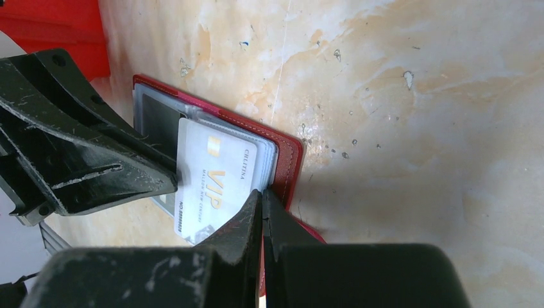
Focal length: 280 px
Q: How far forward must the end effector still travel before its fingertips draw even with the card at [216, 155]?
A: Approximately 22 mm.
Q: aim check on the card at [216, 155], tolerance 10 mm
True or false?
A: False.
